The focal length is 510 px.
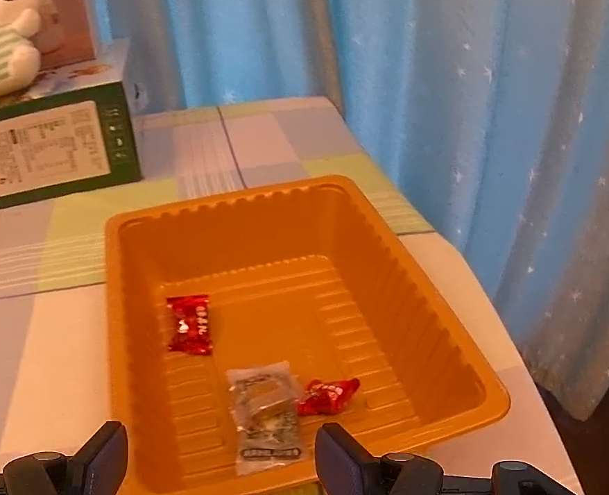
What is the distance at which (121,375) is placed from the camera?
0.918 feet

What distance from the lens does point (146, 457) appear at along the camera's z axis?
252 mm

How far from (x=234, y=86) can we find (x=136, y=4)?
24.1 centimetres

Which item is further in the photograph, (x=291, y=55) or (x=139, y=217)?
(x=291, y=55)

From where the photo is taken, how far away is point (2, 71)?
0.49 meters

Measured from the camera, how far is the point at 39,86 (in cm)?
53.9

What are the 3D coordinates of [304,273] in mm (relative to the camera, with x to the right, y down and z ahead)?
(0, 23, 455)

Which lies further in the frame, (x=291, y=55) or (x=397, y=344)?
(x=291, y=55)

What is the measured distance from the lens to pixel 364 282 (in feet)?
1.36

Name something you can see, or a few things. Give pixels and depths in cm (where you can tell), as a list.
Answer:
- clear silver packet (266,412)
- small red candy (327,395): 32.4 cm
- orange plastic tray (465,355): 29.5 cm

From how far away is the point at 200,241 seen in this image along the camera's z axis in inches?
17.24

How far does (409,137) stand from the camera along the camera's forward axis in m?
0.93

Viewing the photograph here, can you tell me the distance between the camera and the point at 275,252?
1.516 feet

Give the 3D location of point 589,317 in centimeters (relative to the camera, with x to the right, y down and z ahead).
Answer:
(67.0, 14.0, 107.8)

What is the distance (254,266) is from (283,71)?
508mm

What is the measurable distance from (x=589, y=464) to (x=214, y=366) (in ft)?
3.79

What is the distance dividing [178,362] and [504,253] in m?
0.88

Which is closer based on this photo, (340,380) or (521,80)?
(340,380)
